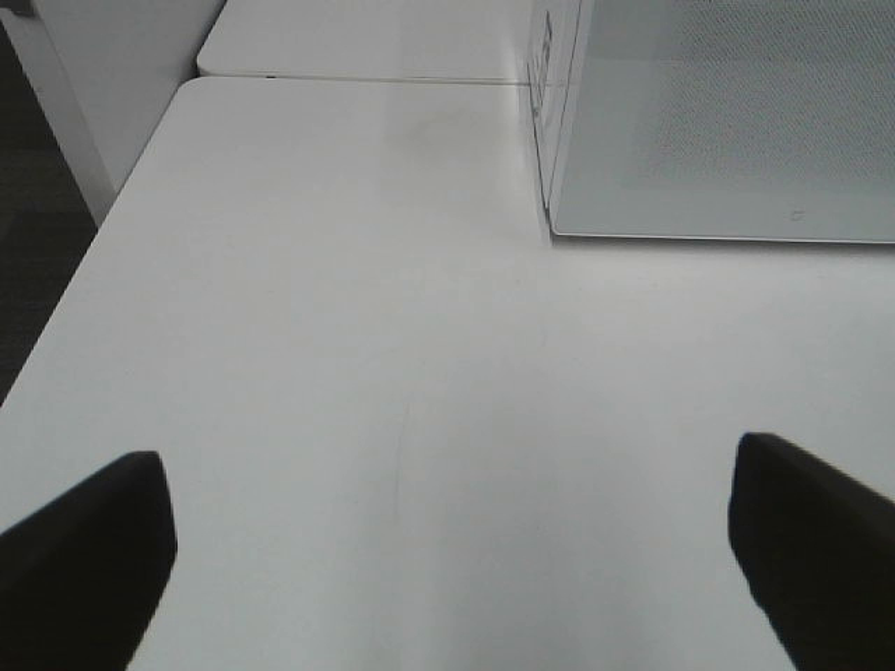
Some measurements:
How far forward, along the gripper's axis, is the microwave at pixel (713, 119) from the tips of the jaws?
approximately 358 millimetres
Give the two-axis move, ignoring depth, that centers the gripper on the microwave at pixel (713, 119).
179 millimetres to the right, 25 millimetres up
